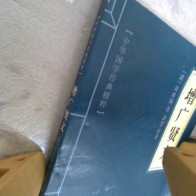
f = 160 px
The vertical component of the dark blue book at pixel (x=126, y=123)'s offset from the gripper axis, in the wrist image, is 1.2 centimeters up.
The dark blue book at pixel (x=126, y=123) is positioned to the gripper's right.
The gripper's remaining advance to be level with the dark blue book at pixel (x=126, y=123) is 1.6 centimeters.
